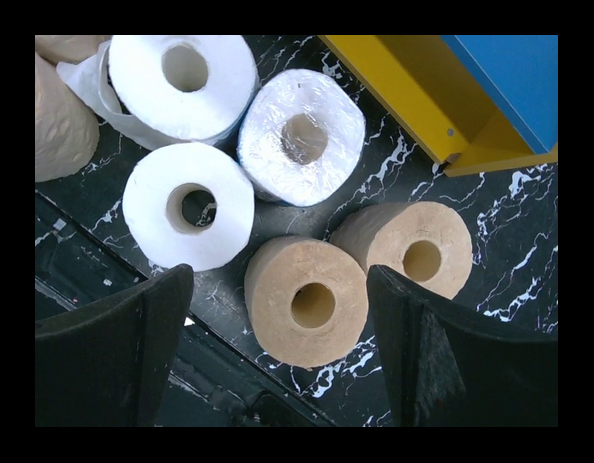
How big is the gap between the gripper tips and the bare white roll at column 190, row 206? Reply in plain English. It measures 0.235 m.
